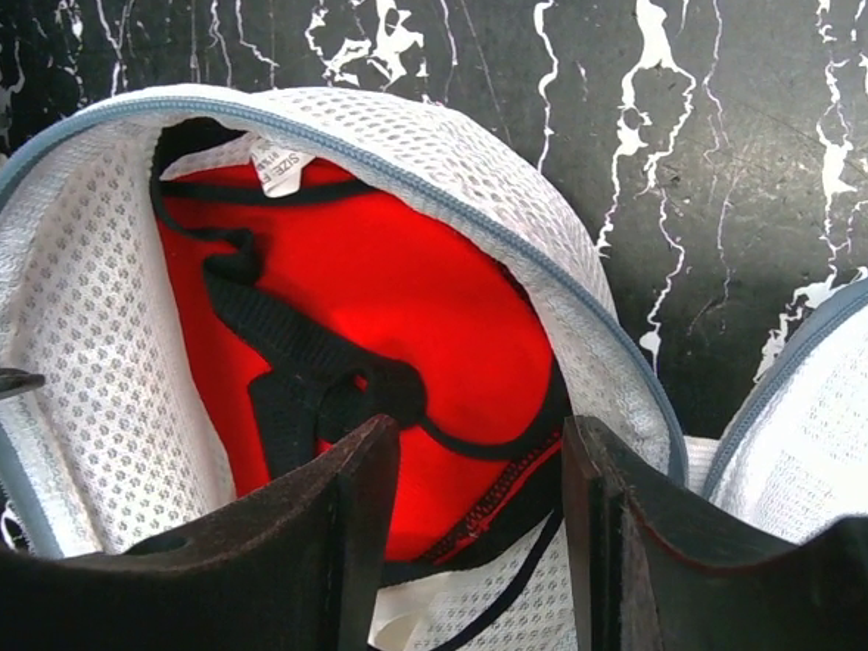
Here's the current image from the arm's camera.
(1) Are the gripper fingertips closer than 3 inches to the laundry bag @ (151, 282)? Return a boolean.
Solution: False
